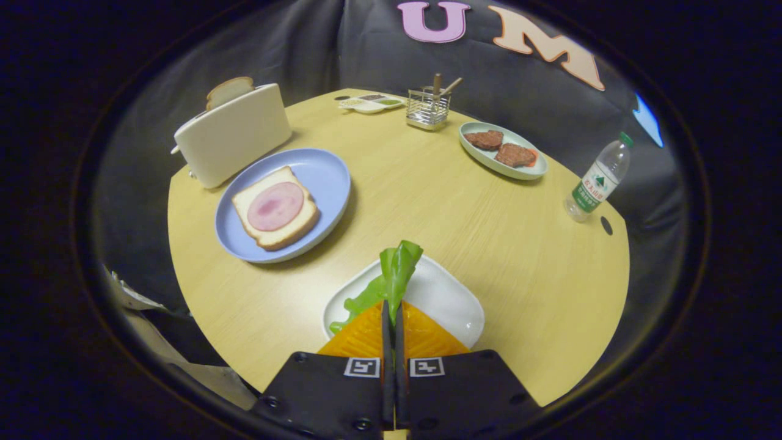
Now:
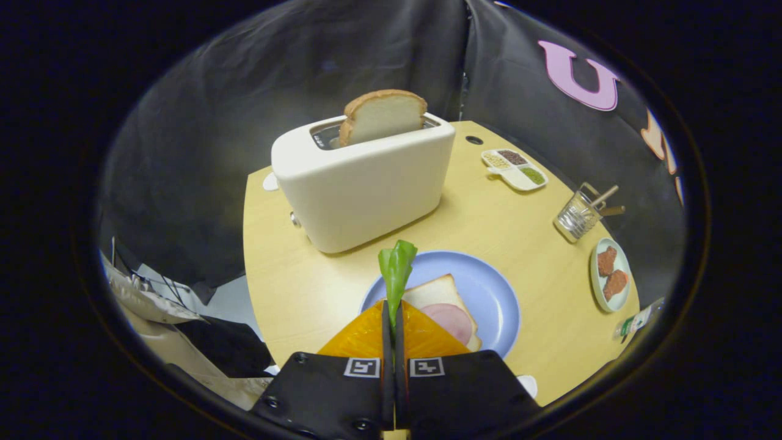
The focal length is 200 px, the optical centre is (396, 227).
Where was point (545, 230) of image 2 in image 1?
[400, 129]
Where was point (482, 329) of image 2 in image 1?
[321, 194]
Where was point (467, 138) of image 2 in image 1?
[335, 98]
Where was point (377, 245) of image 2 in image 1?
hidden
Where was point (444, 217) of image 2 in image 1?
[298, 144]
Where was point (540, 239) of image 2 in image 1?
[390, 135]
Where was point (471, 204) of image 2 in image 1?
[322, 131]
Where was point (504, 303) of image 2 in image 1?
[337, 171]
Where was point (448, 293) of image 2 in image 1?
[286, 174]
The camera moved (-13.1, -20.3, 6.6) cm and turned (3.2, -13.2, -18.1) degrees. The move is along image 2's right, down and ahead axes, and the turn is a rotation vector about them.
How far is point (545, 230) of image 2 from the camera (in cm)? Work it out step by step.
In image 1: (400, 129)
Lens distortion: too large to triangulate
Estimated depth: about 31.6 cm
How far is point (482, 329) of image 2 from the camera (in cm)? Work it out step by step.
In image 1: (321, 194)
Lens distortion: too large to triangulate
Estimated depth: about 20.5 cm
